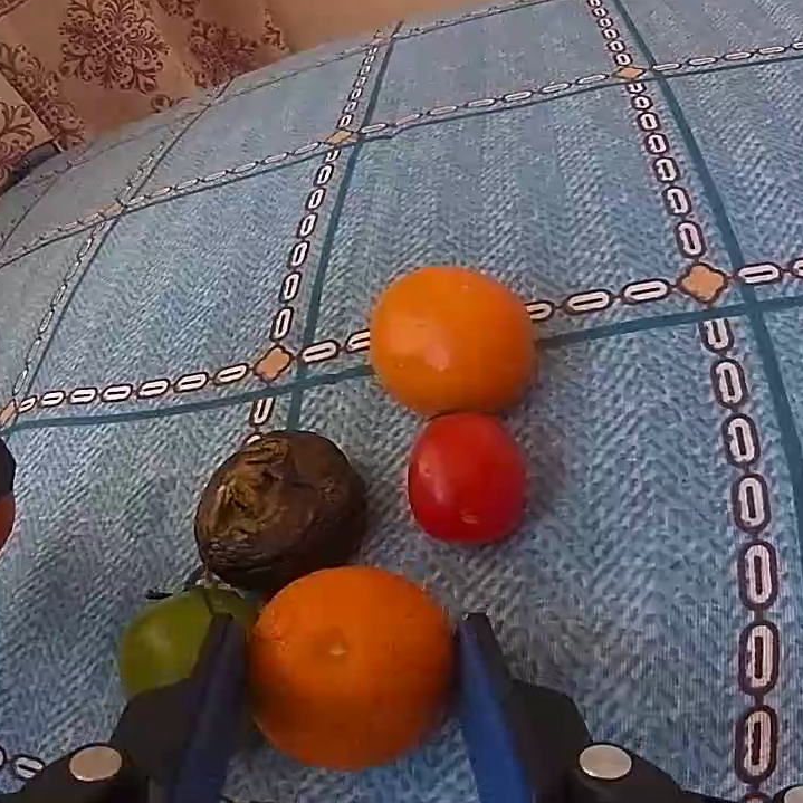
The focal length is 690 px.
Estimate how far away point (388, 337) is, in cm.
15.8
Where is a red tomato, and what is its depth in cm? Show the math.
Location: (466, 469)
Edge pixels: (466, 412), (466, 542)
Apparent span = 542 − 412 = 130 px
Real span ≈ 2.6 cm
Depth = focal length × real span ÷ apparent span = 690 × 2.6 ÷ 130 = 13.8 cm
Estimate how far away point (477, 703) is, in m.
0.10
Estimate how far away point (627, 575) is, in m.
0.13
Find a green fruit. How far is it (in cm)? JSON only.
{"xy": [162, 646], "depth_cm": 13.2}
